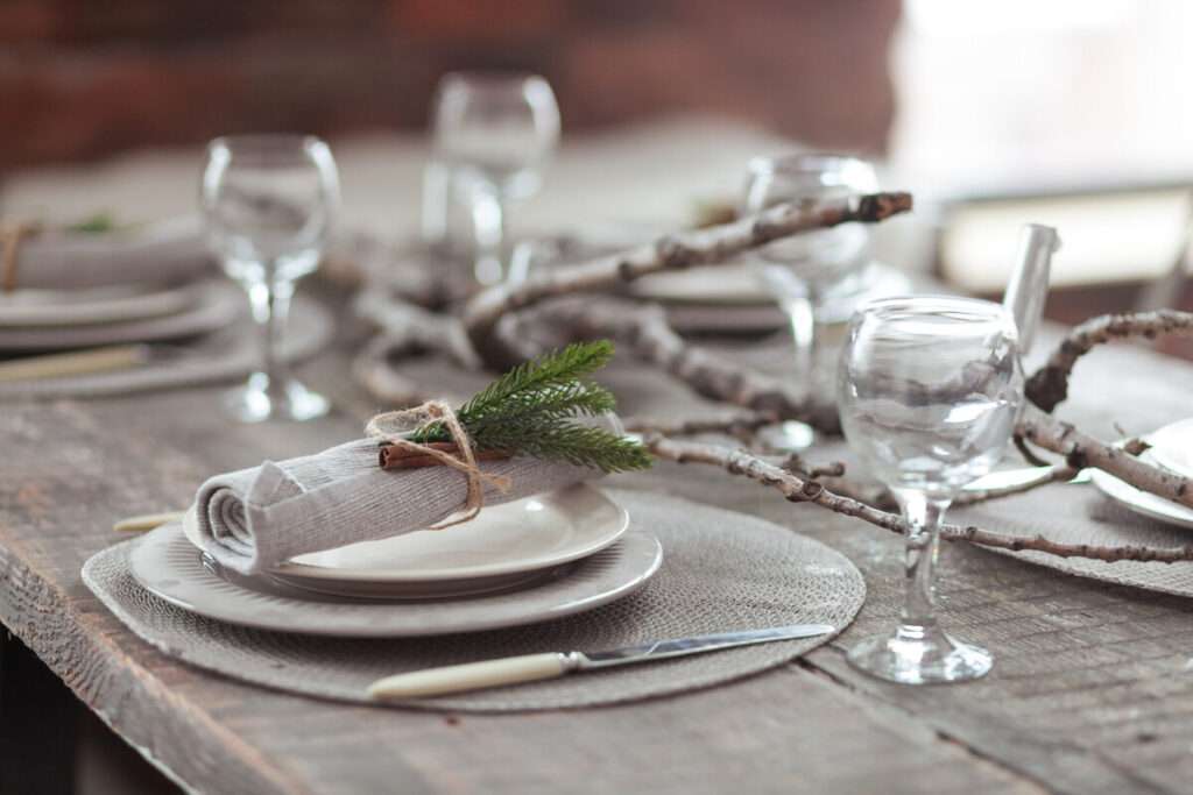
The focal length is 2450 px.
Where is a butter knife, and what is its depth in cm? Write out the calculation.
Pixel: (573, 662)
Edges: (368, 691), (834, 627)
Apparent size = sqrt((834 - 368)^2 + (691 - 627)^2) = 470 px
True size: about 21.0 cm
Depth = focal length * true size / apparent size = 2450 * 21.0 / 470 = 109.5 cm
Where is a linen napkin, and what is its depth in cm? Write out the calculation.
Pixel: (346, 503)
Edges: (199, 520), (597, 470)
Apparent size = sqrt((597 - 199)^2 + (520 - 470)^2) = 401 px
True size: about 19.1 cm
Depth = focal length * true size / apparent size = 2450 * 19.1 / 401 = 116.7 cm
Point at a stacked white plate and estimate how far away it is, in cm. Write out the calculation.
Pixel: (424, 574)
Edges: (138, 581), (659, 552)
Apparent size = sqrt((659 - 138)^2 + (581 - 552)^2) = 522 px
True size: about 25.0 cm
Depth = focal length * true size / apparent size = 2450 * 25.0 / 522 = 117.3 cm
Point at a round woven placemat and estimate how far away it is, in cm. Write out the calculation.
Pixel: (673, 604)
Edges: (131, 629), (863, 593)
Apparent size = sqrt((863 - 131)^2 + (629 - 593)^2) = 733 px
True size: about 35.1 cm
Depth = focal length * true size / apparent size = 2450 * 35.1 / 733 = 117.3 cm
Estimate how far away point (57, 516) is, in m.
1.361
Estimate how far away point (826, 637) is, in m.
1.159
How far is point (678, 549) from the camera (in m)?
1.282
